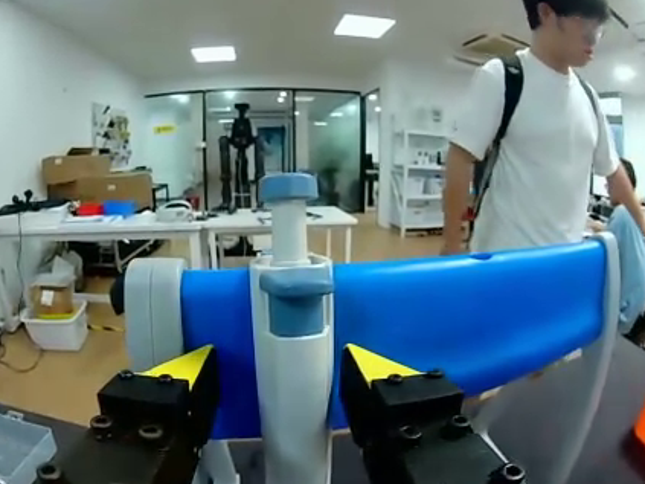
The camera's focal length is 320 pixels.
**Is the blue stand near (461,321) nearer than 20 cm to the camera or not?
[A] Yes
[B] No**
[A] Yes

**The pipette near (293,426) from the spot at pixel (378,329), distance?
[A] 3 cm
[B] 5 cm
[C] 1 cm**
[B] 5 cm

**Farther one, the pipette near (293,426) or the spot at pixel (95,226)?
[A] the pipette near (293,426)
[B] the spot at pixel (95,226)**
[B] the spot at pixel (95,226)

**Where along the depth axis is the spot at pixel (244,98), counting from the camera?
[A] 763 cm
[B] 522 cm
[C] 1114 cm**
[B] 522 cm

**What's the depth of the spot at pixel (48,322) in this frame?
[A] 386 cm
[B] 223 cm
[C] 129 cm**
[C] 129 cm

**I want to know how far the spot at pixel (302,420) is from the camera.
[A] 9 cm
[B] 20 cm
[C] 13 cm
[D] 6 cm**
[A] 9 cm

